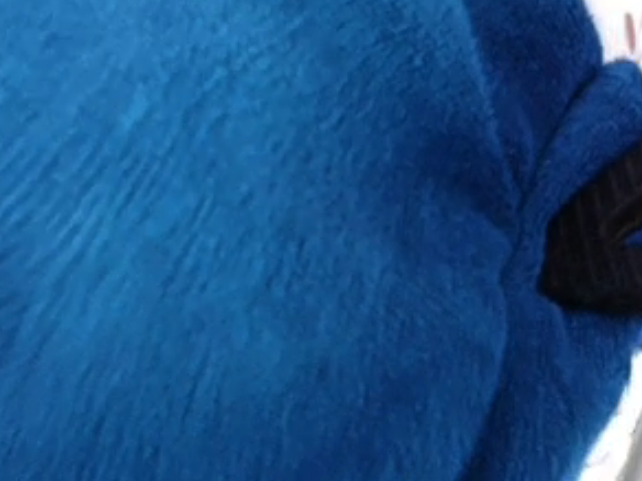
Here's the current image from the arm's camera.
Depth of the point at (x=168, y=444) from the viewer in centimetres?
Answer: 7.1 cm.
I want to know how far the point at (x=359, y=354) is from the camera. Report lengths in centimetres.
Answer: 8.5 cm.
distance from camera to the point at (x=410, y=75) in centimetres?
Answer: 9.0 cm.
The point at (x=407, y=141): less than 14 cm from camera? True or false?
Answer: True.
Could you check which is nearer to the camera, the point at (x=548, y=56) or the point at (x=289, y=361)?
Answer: The point at (x=289, y=361).
